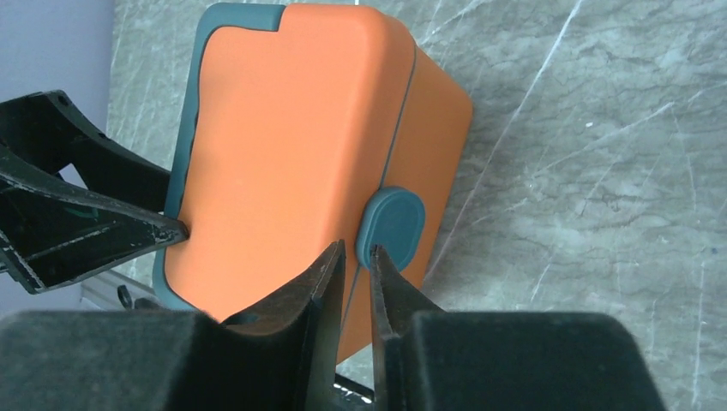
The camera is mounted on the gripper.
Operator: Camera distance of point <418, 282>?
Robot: 30.8 cm
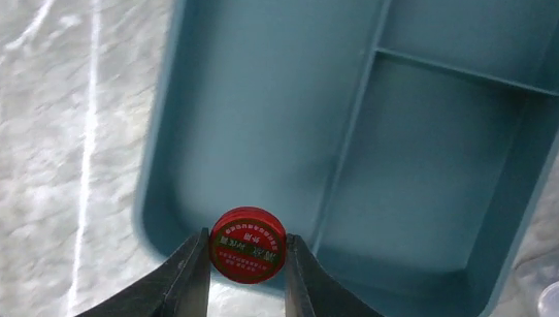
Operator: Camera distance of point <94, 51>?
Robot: 20.3 cm
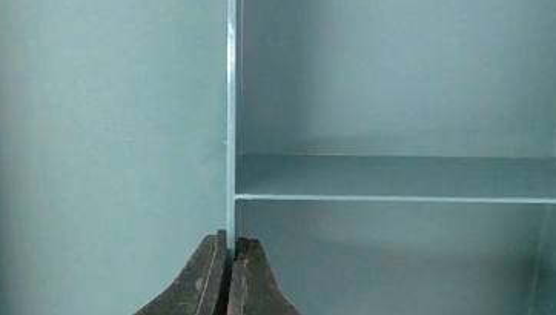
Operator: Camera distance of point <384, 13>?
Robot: 14.5 cm
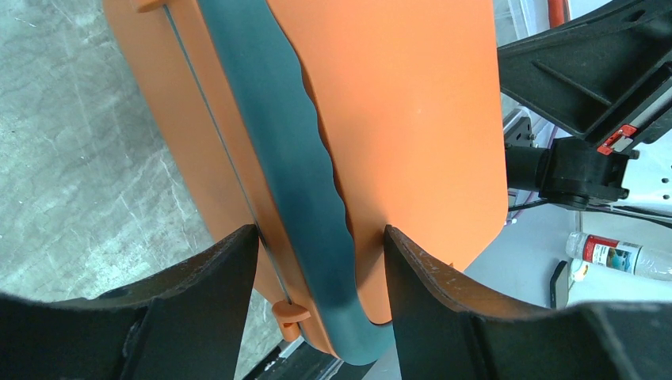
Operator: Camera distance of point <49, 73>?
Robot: 18.9 cm
